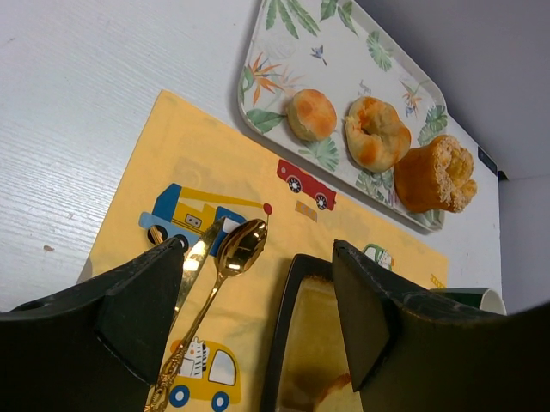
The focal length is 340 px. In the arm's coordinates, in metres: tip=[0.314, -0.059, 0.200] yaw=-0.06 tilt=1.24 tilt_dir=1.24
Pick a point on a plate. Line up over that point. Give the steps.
Plate: pixel (325, 46)
Going straight down, the gripper lands at: (130, 271)
Offset right in the image ≈ 0.231 m
Offset up in the image ≈ 0.334 m
Image right, in the arm's axes = (cos(yaw), sin(yaw)) = (cos(-0.06), sin(-0.06)) = (0.998, -0.060)
Image up, in the arm's axes = (-sin(yaw), cos(yaw)) = (0.060, 0.998)
Move = offset right × image right + offset up × image up = 0.231 × (0.998, -0.060) + 0.334 × (0.060, 0.998) = (0.251, 0.319) m
Goal = tip + move = (0.314, -0.059) + (0.251, 0.319) = (0.565, 0.260) m
Length of the move = √(0.251² + 0.319²) = 0.406 m
Lined up to begin with (within 0.02 m)? 0.406 ≥ 0.02, so no
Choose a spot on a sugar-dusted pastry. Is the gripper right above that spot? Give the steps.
Sugar-dusted pastry: pixel (312, 115)
Going straight down, the gripper lands at: (130, 271)
Offset right in the image ≈ 0.175 m
Offset up in the image ≈ 0.190 m
Image right, in the arm's axes = (cos(yaw), sin(yaw)) = (cos(-0.06), sin(-0.06)) = (0.998, -0.060)
Image up, in the arm's axes = (-sin(yaw), cos(yaw)) = (0.060, 0.998)
Move = offset right × image right + offset up × image up = 0.175 × (0.998, -0.060) + 0.190 × (0.060, 0.998) = (0.186, 0.179) m
Goal = tip + move = (0.314, -0.059) + (0.186, 0.179) = (0.500, 0.120) m
Length of the move = √(0.186² + 0.179²) = 0.258 m
Lined up (within 0.02 m)? 0.258 ≥ 0.02, so no
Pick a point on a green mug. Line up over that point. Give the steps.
Green mug: pixel (485, 299)
Going straight down, the gripper lands at: (130, 271)
Offset right in the image ≈ 0.421 m
Offset up in the image ≈ -0.023 m
Image right, in the arm's axes = (cos(yaw), sin(yaw)) = (cos(-0.06), sin(-0.06)) = (0.998, -0.060)
Image up, in the arm's axes = (-sin(yaw), cos(yaw)) = (0.060, 0.998)
Move = offset right × image right + offset up × image up = 0.421 × (0.998, -0.060) + (-0.023) × (0.060, 0.998) = (0.419, -0.048) m
Goal = tip + move = (0.314, -0.059) + (0.419, -0.048) = (0.733, -0.107) m
Length of the move = √(0.419² + (-0.048)²) = 0.422 m
Lined up to begin with (within 0.02 m)? 0.422 ≥ 0.02, so no
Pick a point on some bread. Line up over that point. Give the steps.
Bread: pixel (379, 137)
Going straight down, the gripper lands at: (130, 271)
Offset right in the image ≈ 0.307 m
Offset up in the image ≈ 0.201 m
Image right, in the arm's axes = (cos(yaw), sin(yaw)) = (cos(-0.06), sin(-0.06)) = (0.998, -0.060)
Image up, in the arm's axes = (-sin(yaw), cos(yaw)) = (0.060, 0.998)
Move = offset right × image right + offset up × image up = 0.307 × (0.998, -0.060) + 0.201 × (0.060, 0.998) = (0.318, 0.182) m
Goal = tip + move = (0.314, -0.059) + (0.318, 0.182) = (0.632, 0.123) m
Length of the move = √(0.318² + 0.182²) = 0.366 m
Lined up to begin with (within 0.02 m)? 0.366 ≥ 0.02, so no
